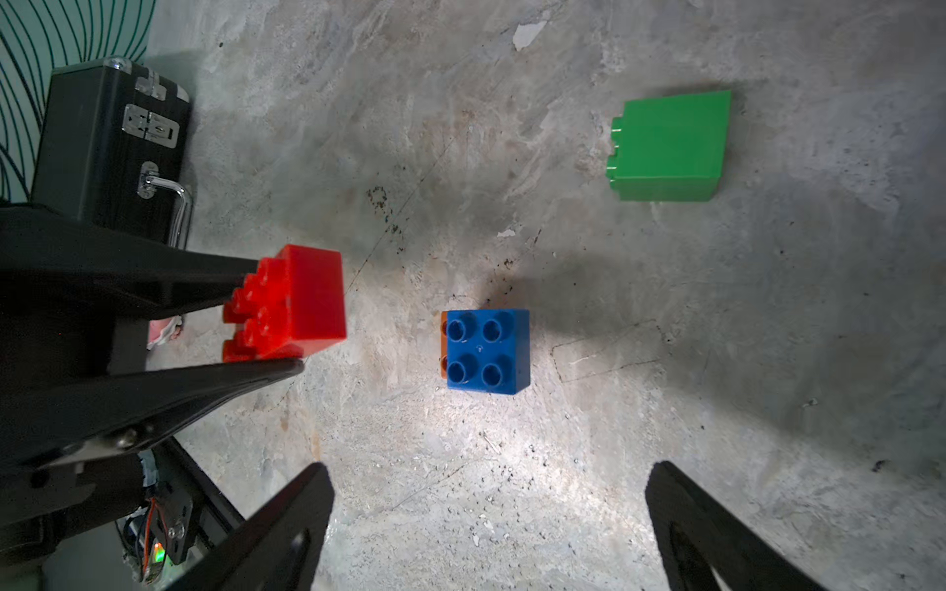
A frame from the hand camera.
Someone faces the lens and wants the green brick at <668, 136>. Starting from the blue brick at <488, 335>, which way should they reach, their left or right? Left.
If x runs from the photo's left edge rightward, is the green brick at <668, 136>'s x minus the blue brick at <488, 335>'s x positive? Yes.
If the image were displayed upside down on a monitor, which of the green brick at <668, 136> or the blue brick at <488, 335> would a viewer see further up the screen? The blue brick.
